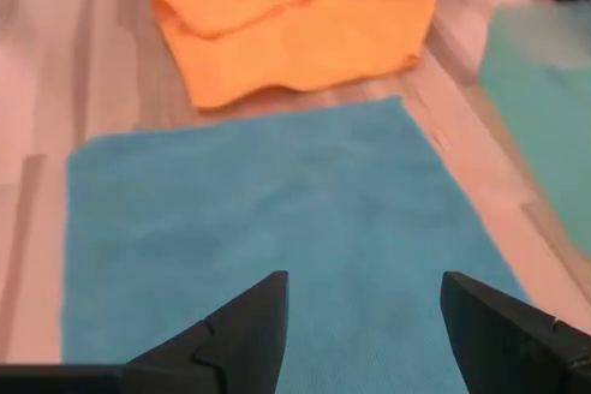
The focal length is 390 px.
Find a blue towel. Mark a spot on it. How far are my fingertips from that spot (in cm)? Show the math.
Where the fingertips would meet: pixel (366, 285), depth ≈ 10.9 cm
Blue towel: pixel (316, 193), depth ≈ 30.5 cm
Forward = object depth - fingertip depth = 30.5 - 10.9 = 19.6 cm
Right of the fingertips ≈ -2.0 cm
Down from the fingertips ≈ -3.8 cm
Distance = √(forward² + right² + down²) = √(19.6² + (-2.0)² + (-3.8)²) = 20.1 cm
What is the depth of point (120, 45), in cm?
40.0
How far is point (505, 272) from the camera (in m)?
0.277
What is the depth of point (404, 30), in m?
0.440
